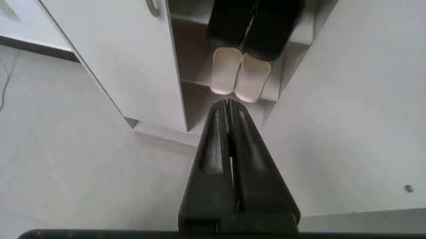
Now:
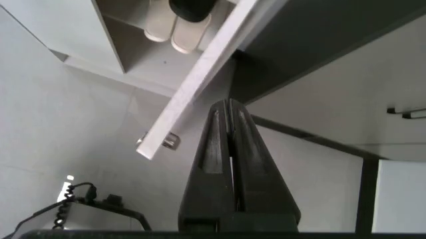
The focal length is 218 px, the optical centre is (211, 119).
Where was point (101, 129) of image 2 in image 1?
[167, 189]
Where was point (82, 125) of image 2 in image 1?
[150, 186]
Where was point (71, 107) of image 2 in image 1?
[141, 169]
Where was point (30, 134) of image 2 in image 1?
[105, 197]
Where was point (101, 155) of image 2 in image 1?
[167, 216]
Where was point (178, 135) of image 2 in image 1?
hidden
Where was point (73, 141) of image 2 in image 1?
[141, 202]
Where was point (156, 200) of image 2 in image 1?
out of view
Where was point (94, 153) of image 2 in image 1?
[161, 214]
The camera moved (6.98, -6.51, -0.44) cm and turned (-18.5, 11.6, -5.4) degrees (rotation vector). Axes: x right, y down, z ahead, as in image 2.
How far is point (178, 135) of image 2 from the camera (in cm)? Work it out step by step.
In image 1: hidden, so can't triangulate
Estimated depth ≈ 91.2 cm
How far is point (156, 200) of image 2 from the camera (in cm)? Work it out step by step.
In image 1: out of view, so can't triangulate
Estimated depth ≈ 85.8 cm
